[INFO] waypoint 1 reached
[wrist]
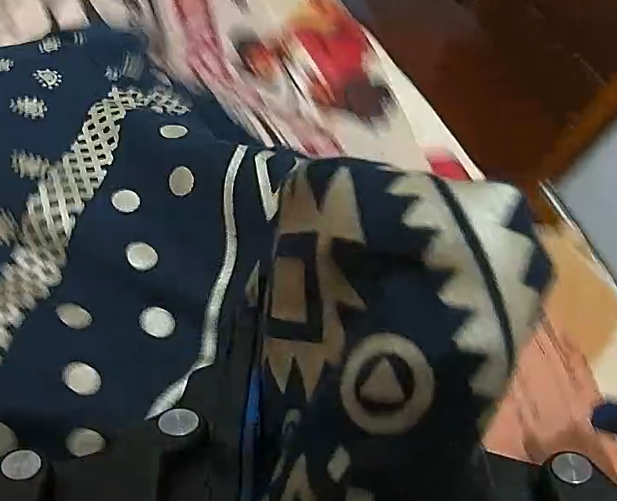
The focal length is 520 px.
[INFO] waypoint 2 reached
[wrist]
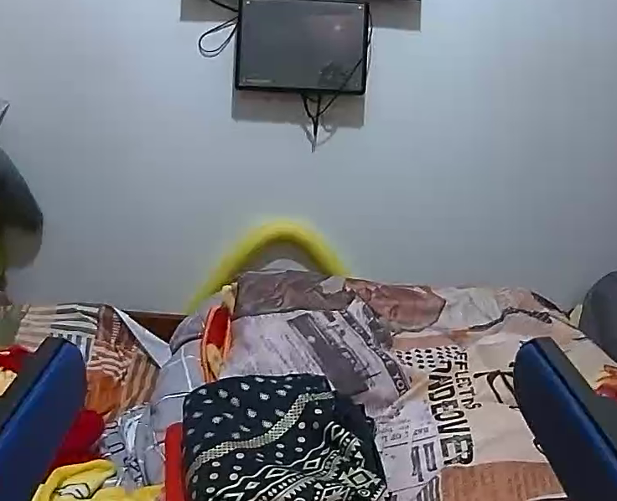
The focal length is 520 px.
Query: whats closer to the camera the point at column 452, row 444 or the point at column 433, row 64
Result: the point at column 452, row 444
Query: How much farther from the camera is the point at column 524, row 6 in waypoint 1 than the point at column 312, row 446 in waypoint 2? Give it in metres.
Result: 1.180 metres
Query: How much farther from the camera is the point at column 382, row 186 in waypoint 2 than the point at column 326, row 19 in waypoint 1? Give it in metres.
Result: 1.169 metres
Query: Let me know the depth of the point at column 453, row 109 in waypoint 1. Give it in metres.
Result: 1.434 metres
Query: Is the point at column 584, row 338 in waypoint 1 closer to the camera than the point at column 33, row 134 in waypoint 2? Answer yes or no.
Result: yes
